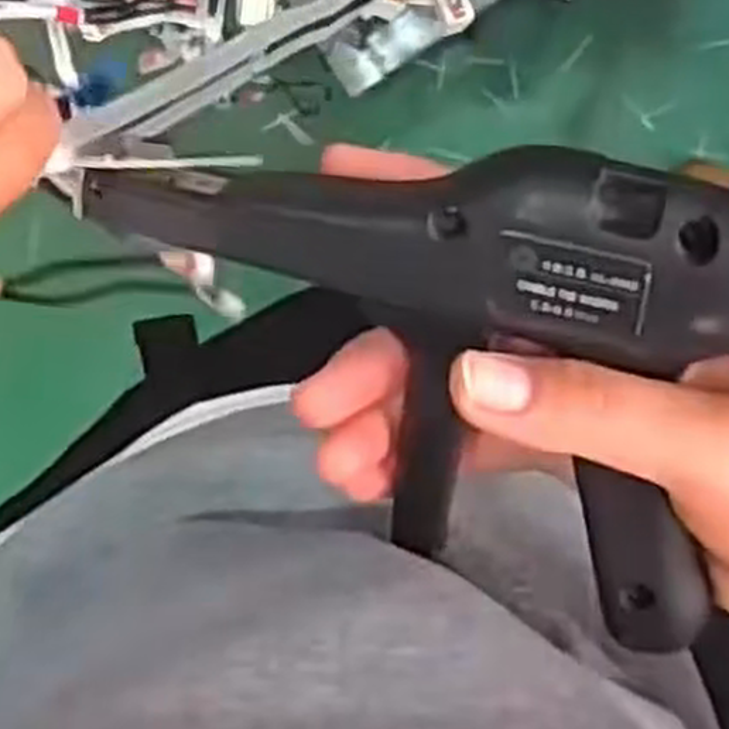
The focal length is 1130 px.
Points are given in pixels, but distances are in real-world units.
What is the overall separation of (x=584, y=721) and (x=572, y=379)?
8.2 cm

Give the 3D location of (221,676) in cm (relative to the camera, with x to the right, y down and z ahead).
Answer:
(-2.9, 6.4, 25.6)

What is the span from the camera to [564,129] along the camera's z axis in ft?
4.259

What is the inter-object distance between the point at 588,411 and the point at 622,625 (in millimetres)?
82

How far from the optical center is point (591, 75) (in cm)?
126.7

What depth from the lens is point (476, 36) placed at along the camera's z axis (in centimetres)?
126.6

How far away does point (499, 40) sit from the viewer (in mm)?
1261

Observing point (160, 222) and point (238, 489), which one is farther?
point (238, 489)

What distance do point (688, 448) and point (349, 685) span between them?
9.0 cm

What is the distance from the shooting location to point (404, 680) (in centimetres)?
26.5

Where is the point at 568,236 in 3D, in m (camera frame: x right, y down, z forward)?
(0.044, -0.028, 0.239)

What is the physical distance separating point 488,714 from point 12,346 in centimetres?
54.4

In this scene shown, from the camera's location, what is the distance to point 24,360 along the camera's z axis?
74.4cm

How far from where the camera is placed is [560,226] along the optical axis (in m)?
0.239

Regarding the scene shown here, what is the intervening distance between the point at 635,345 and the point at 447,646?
8.6cm

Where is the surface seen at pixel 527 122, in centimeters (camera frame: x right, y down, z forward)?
(19.4, -28.8, 130.4)

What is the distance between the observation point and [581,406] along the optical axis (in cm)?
24.7

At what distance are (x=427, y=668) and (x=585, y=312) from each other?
89mm

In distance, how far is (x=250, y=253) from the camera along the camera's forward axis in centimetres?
29.2
